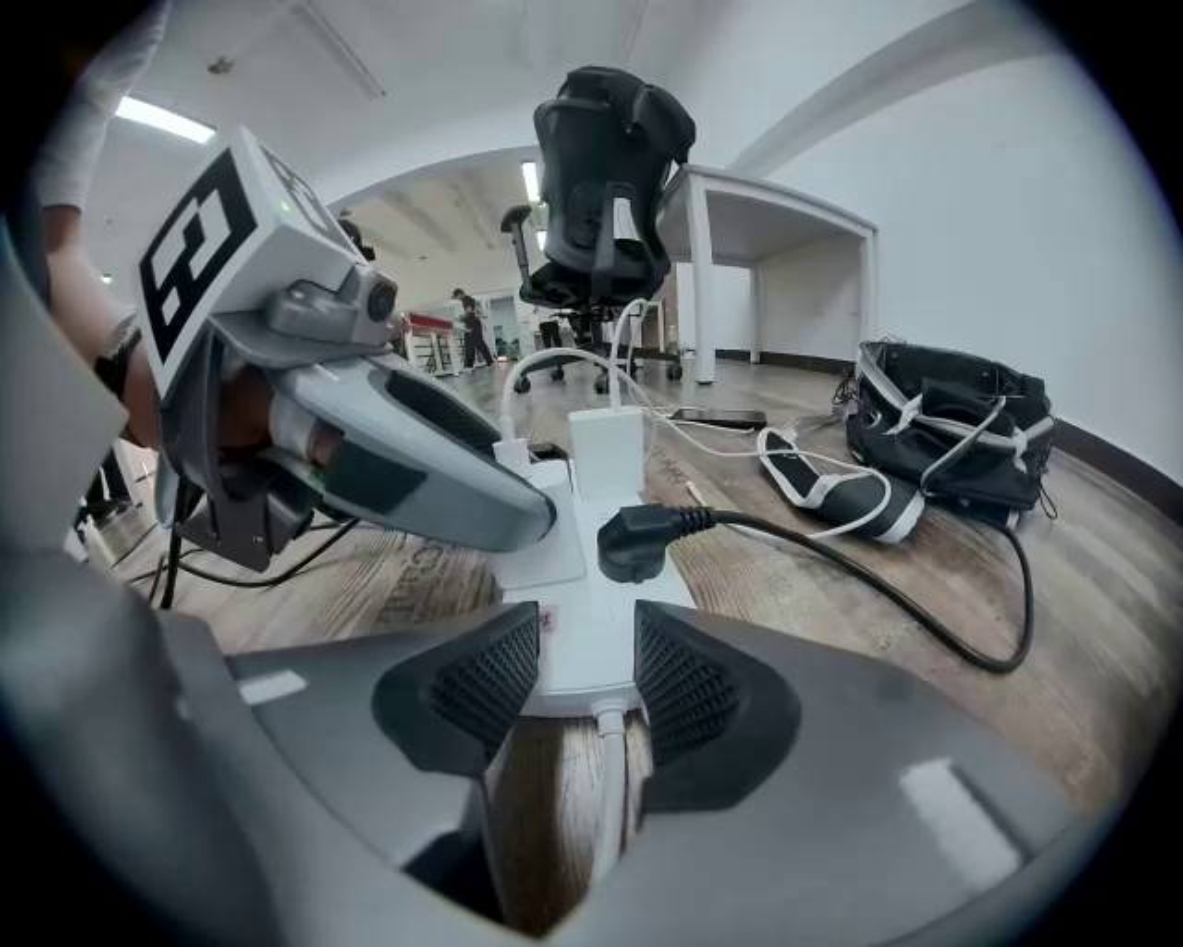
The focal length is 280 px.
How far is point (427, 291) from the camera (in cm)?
483.5
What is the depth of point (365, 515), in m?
0.072
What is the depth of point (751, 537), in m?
0.189
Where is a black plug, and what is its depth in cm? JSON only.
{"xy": [634, 541], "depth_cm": 12.5}
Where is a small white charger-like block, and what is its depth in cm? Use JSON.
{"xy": [605, 435], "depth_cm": 19.0}
